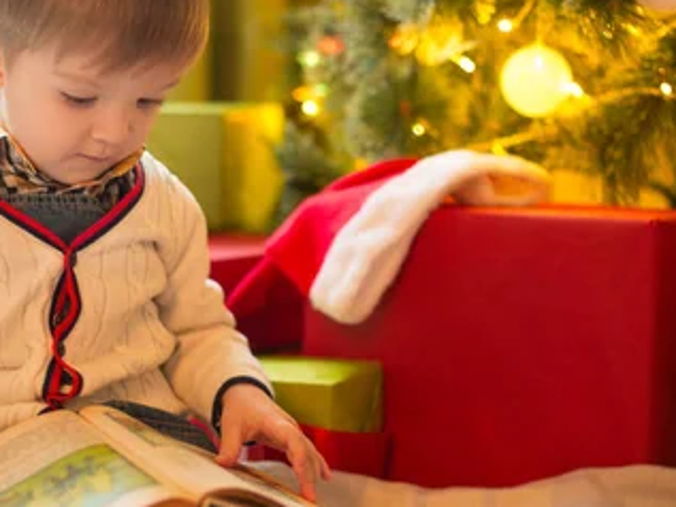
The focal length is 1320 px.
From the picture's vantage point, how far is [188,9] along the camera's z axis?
105 centimetres

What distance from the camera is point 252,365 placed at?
3.89 feet

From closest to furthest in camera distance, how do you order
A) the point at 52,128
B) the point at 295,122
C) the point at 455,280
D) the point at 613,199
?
1. the point at 52,128
2. the point at 455,280
3. the point at 613,199
4. the point at 295,122

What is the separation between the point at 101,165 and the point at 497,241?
0.46 meters

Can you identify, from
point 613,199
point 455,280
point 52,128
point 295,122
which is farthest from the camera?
point 295,122

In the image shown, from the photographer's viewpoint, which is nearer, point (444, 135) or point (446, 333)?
point (446, 333)

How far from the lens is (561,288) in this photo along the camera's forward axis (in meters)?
1.35

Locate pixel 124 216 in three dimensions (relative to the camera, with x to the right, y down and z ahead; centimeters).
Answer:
(-19, -3, 114)

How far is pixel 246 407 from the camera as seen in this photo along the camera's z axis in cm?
112

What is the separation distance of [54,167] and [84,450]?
248mm

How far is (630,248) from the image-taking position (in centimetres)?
131

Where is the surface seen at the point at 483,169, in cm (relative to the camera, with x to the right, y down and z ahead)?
(16, -9, 142)

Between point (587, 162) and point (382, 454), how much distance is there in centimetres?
50

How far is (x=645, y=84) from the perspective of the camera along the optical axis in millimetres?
1560

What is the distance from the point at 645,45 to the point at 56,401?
2.80 ft

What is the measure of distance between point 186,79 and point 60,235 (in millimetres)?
929

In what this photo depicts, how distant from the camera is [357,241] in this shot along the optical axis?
1406mm

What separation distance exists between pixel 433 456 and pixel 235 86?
0.84 metres

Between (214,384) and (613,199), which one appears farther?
(613,199)

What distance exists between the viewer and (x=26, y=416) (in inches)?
41.8

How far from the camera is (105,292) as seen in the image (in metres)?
1.12

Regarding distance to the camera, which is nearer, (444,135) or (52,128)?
(52,128)

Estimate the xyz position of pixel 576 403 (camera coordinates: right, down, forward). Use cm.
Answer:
(24, 15, 135)
